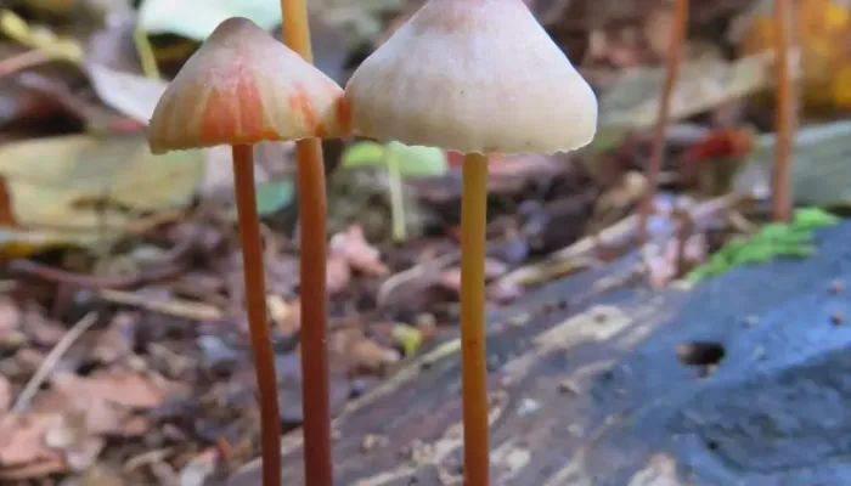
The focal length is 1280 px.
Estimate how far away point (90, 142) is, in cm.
24.1
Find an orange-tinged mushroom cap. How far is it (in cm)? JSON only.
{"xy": [246, 94], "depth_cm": 12.8}
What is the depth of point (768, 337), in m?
0.164
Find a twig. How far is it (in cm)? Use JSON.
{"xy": [163, 305], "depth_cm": 21.0}
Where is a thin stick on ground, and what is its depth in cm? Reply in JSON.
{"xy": [52, 362], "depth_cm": 19.0}
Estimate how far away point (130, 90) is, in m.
0.198
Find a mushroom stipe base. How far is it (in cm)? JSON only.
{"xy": [473, 318], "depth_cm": 13.6}
